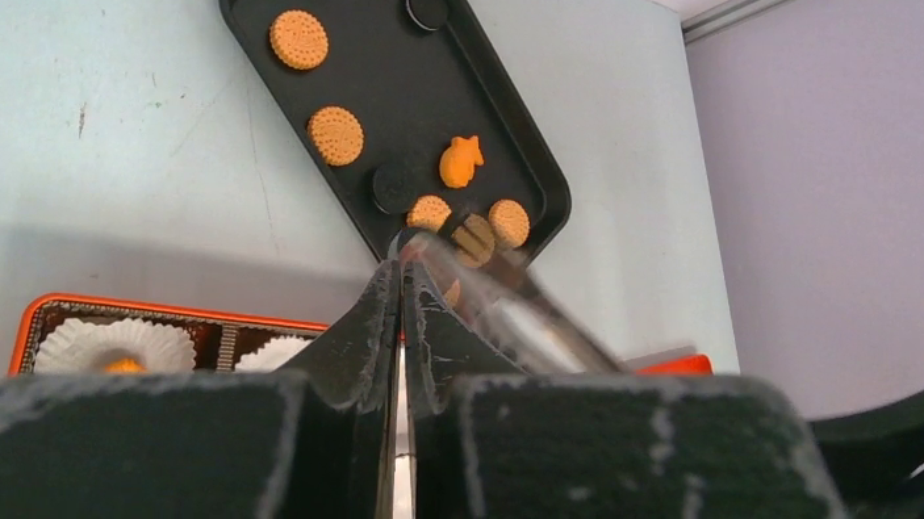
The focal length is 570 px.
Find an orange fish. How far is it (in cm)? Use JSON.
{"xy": [460, 158], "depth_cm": 51.8}
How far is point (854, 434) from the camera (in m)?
0.24
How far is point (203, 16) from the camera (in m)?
0.42
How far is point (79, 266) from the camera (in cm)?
34.5
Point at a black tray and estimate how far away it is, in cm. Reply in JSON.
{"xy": [422, 84], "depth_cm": 52.9}
